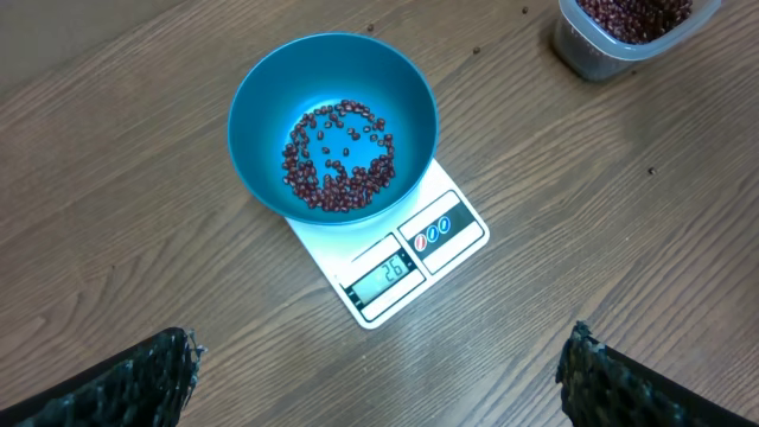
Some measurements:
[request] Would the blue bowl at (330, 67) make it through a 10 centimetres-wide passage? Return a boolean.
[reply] False
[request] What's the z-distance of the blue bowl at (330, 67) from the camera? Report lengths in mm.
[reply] About 350 millimetres.
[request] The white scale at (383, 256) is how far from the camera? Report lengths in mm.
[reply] About 360 millimetres.
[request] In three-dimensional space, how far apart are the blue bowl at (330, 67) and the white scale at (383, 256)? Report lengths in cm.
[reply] About 18.1 centimetres.
